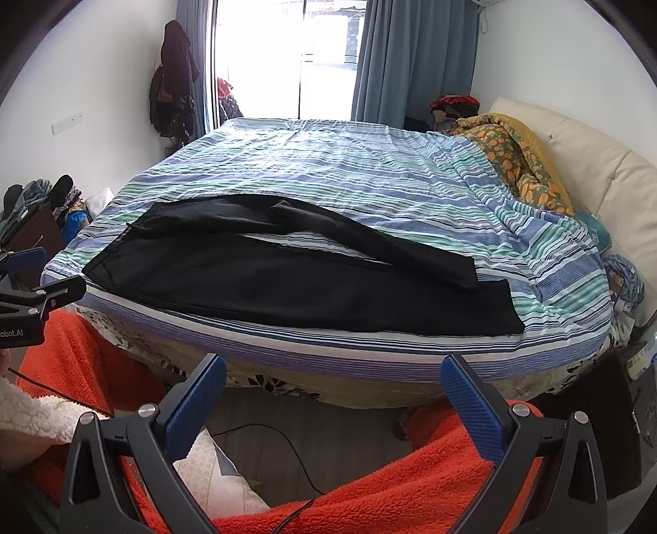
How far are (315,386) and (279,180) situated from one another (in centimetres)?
62.5

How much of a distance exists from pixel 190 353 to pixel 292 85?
3260mm

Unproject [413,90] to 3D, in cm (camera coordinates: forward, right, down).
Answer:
(198.3, 87.1, -199.3)

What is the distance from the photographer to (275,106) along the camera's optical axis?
2657 millimetres

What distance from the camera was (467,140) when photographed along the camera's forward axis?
3.461 feet

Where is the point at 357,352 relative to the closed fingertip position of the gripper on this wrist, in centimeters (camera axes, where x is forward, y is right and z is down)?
(22.6, 3.7, 6.7)

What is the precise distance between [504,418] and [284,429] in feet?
2.382

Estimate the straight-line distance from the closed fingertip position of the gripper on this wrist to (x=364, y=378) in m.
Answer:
0.275

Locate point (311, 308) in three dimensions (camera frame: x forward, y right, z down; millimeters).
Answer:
(386, -29, 41)

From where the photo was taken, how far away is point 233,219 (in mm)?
529

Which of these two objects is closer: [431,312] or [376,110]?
[431,312]

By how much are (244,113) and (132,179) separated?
2818 millimetres

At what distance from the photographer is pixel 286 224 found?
1.810ft

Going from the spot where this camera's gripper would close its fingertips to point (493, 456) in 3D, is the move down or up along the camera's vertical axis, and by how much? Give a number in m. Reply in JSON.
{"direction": "down", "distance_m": 0.025}

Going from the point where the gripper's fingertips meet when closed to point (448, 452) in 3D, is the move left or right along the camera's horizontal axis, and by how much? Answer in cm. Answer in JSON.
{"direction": "right", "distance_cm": 12.1}

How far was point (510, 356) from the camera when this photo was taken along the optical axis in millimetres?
351

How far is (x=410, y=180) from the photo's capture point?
2.950 feet

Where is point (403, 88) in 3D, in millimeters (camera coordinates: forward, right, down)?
(1903, 728, -1920)

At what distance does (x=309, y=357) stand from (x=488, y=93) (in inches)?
104.02

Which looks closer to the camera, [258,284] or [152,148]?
[258,284]

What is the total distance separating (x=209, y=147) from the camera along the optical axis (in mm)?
1104

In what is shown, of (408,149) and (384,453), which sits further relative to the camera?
(408,149)

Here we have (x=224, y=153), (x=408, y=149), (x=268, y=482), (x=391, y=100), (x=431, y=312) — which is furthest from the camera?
(x=391, y=100)

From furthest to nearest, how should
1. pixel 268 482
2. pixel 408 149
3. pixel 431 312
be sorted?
pixel 408 149
pixel 268 482
pixel 431 312

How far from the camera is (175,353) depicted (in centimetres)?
44.3

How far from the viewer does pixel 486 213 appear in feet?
2.413

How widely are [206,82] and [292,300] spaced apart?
3323 millimetres
